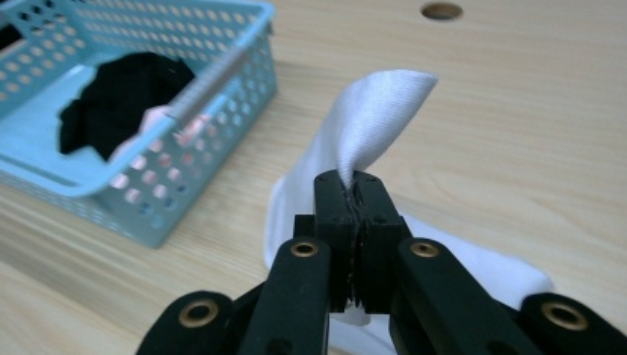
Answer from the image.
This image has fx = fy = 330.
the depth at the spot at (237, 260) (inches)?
8.8 inches from the camera.
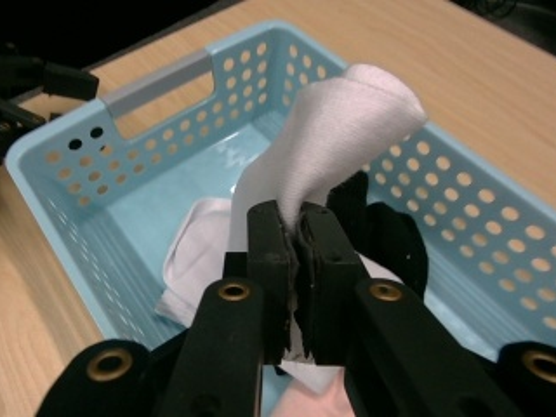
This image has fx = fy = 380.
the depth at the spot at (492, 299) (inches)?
10.1 inches from the camera.
